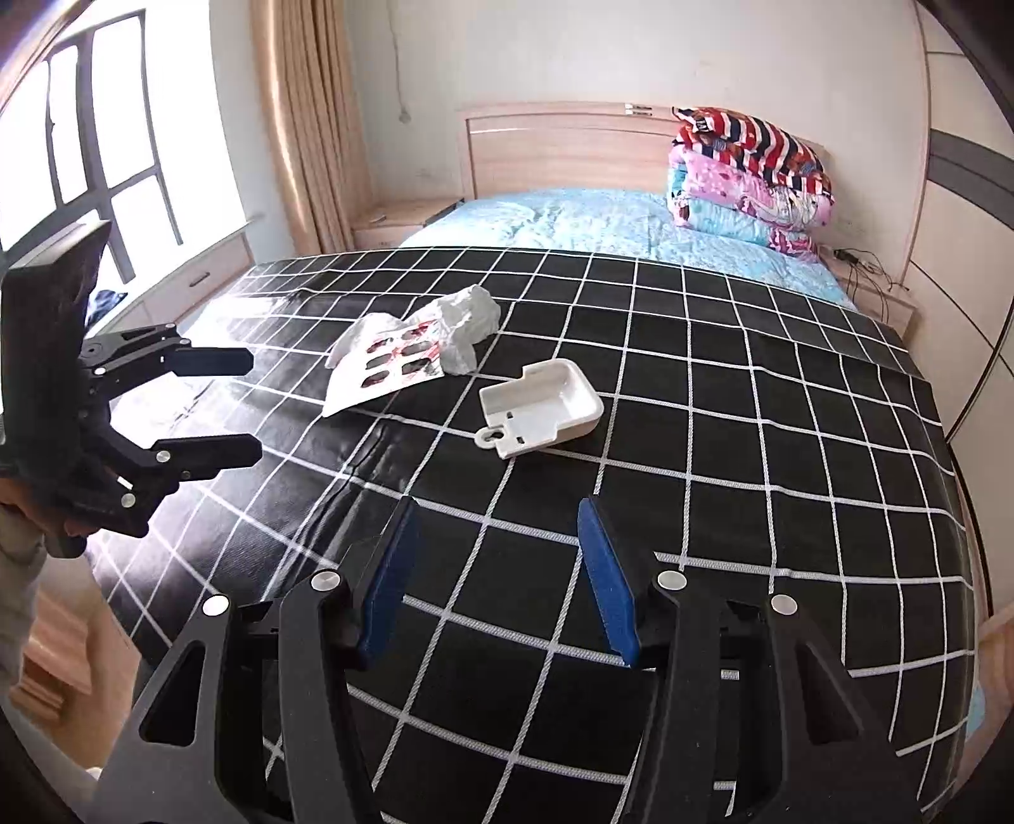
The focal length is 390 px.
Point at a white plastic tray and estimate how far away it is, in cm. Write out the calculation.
Pixel: (542, 405)
Endpoints: (486, 423), (593, 387)
Span in the image = √((593 − 486)² + (423 − 387)²) = 113 px
Physical span ≈ 6.6 cm
Depth = focal length × physical span ÷ span in the image = 390 × 6.6 ÷ 113 = 22.8 cm
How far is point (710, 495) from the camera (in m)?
0.18
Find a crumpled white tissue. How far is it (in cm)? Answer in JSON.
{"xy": [469, 316], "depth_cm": 27.8}
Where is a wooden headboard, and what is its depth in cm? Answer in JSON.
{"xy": [558, 146], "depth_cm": 151.6}
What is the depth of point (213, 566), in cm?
17.1
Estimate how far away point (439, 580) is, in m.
0.17
